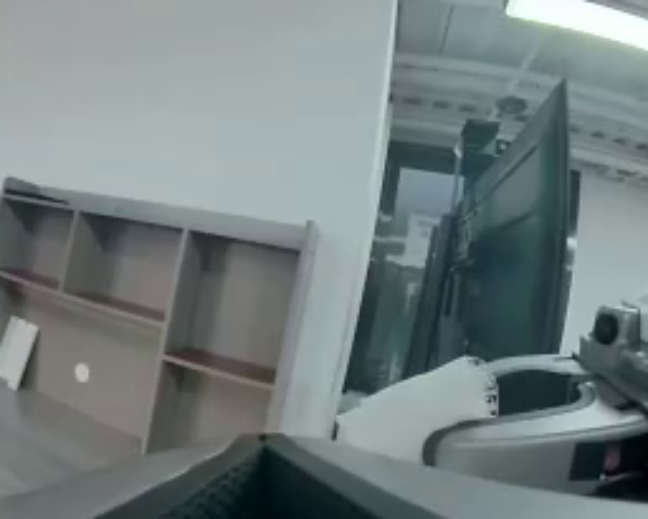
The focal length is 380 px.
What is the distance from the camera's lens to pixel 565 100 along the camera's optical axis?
29.02 inches

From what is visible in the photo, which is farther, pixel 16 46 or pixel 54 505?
pixel 16 46

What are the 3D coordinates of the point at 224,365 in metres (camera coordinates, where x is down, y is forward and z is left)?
(0.219, 0.742, 0.199)

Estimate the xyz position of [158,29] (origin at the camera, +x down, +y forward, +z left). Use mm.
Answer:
(-660, 905, 451)

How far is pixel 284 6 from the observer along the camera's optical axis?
2.869ft

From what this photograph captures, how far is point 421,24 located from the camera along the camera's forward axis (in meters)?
2.203

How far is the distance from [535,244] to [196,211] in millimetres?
744

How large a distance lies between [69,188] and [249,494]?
41.70 inches

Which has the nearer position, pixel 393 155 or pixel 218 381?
pixel 218 381

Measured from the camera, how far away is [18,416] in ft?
2.220

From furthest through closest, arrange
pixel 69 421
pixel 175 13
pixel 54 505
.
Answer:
pixel 175 13
pixel 69 421
pixel 54 505

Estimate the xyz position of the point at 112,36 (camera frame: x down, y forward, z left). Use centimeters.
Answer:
(-67.4, 92.0, 61.2)

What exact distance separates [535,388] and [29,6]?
1.758 m

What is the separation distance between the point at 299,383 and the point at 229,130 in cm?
59.5

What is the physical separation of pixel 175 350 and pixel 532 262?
0.790 metres

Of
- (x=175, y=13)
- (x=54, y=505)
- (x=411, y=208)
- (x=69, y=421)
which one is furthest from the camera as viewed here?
(x=411, y=208)

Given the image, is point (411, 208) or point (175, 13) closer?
point (175, 13)

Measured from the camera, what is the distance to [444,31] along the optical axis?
222.7cm

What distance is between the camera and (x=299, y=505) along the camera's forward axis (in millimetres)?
88

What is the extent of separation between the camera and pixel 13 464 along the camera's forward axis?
51.9cm

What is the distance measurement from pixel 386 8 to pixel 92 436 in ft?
4.077

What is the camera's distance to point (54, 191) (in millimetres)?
842

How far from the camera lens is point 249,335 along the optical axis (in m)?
0.793
